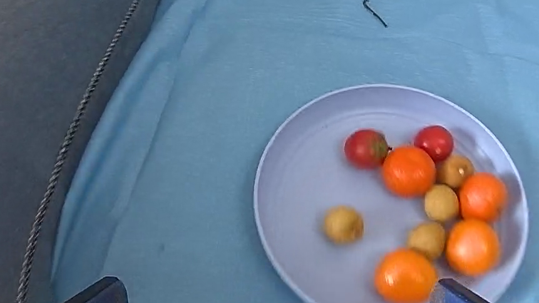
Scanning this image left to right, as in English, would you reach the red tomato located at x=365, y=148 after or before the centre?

After

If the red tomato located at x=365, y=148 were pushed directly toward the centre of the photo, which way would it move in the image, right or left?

Left

